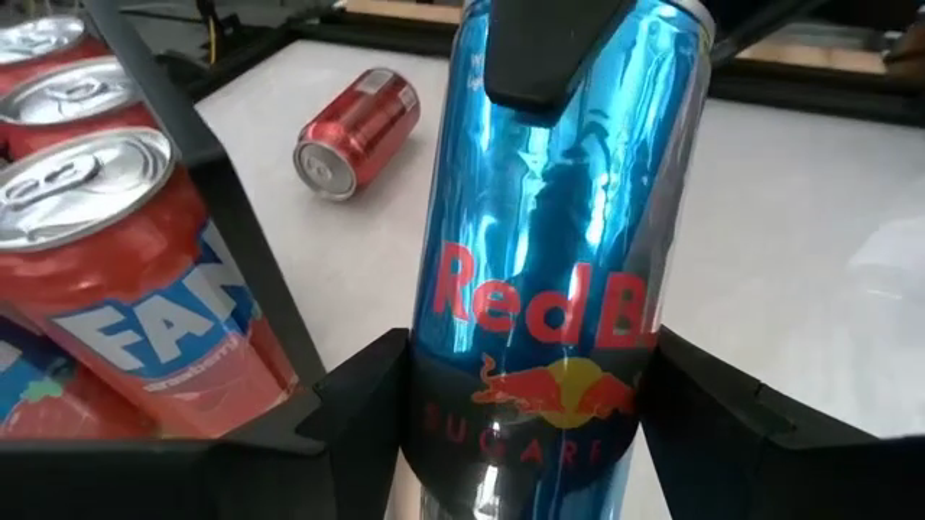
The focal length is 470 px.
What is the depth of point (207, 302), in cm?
15.1
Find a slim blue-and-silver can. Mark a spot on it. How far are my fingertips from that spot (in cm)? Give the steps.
Where the fingertips would meet: at (510, 346), depth ≈ 11.0 cm
Slim blue-and-silver can: at (557, 247), depth ≈ 7.3 cm
Forward = object depth − fingertip depth = 7.3 − 11.0 = -3.7 cm
Right of the fingertips ≈ 0.4 cm
Down from the fingertips ≈ -2.2 cm
Straight-line distance = √(forward² + right² + down²) = √((-3.7)² + 0.4² + (-2.2)²) = 4.3 cm
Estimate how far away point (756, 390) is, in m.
0.07
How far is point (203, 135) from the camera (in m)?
0.13
